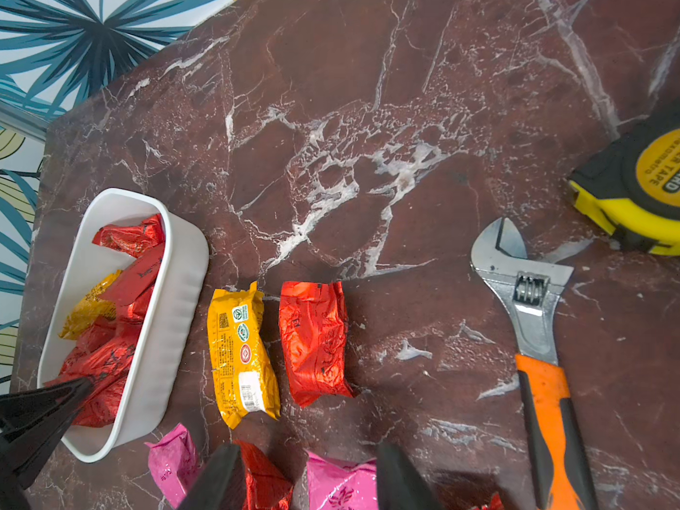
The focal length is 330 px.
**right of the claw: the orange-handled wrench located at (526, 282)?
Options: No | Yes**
Yes

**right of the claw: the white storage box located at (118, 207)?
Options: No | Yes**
No

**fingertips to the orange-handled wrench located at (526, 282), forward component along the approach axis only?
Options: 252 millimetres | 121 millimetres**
121 millimetres

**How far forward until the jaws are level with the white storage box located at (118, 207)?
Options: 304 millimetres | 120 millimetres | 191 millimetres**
304 millimetres

